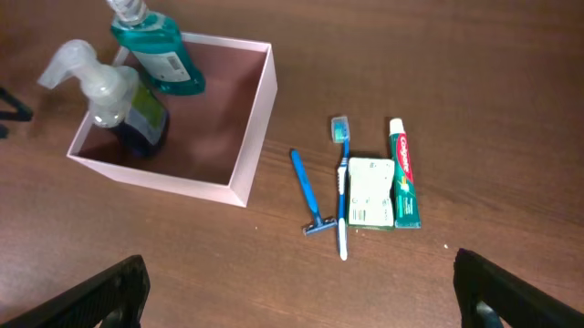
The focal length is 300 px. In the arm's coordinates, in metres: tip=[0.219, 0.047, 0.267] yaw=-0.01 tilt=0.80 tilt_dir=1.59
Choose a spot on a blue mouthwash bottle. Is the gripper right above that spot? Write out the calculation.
Blue mouthwash bottle: pixel (144, 31)
Where the gripper would land: (298, 277)
Gap right in the picture ≈ -0.170 m
Gap up in the picture ≈ 0.256 m
Picture right, in the arm's axes = (cos(yaw), sin(yaw)) = (cos(-0.01), sin(-0.01)) = (1.000, -0.010)
Picture up, in the arm's axes = (-sin(yaw), cos(yaw)) = (0.010, 1.000)
Move = gap right × picture right + gap up × picture up = -0.170 × (1.000, -0.010) + 0.256 × (0.010, 1.000) = (-0.167, 0.258) m
Goal = tip + move = (0.219, 0.047) + (-0.167, 0.258) = (0.052, 0.305) m
Length of the move = √((-0.167)² + 0.258²) = 0.307 m
Lined up (within 0.02 m)? 0.307 ≥ 0.02, so no
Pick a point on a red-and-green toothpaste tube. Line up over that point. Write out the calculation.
Red-and-green toothpaste tube: pixel (404, 189)
Where the gripper would land: (298, 277)
Gap right in the picture ≈ 0.134 m
Gap up in the picture ≈ 0.102 m
Picture right, in the arm's axes = (cos(yaw), sin(yaw)) = (cos(-0.01), sin(-0.01)) = (1.000, -0.010)
Picture up, in the arm's axes = (-sin(yaw), cos(yaw)) = (0.010, 1.000)
Move = gap right × picture right + gap up × picture up = 0.134 × (1.000, -0.010) + 0.102 × (0.010, 1.000) = (0.135, 0.101) m
Goal = tip + move = (0.219, 0.047) + (0.135, 0.101) = (0.354, 0.148) m
Length of the move = √(0.135² + 0.101²) = 0.169 m
Already lined up (within 0.02 m)? 0.169 ≥ 0.02, so no
